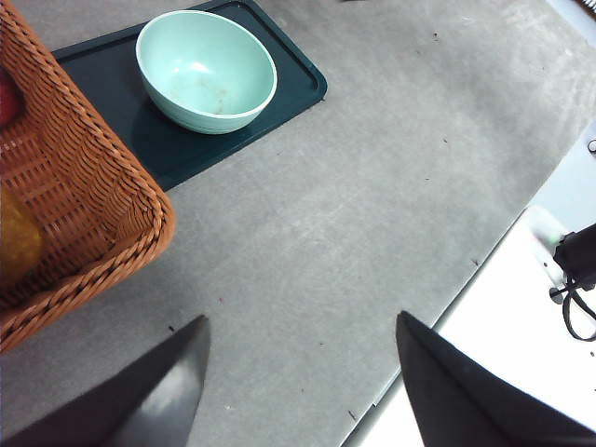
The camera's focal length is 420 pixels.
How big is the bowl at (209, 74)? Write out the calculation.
Actual size ≈ 12.1 cm
Edges: (154, 19), (253, 119)
Apparent size = √((253 − 154)² + (119 − 19)²) = 141 px
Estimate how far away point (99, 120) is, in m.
0.305
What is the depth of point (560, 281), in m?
0.487
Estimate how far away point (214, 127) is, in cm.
37.3
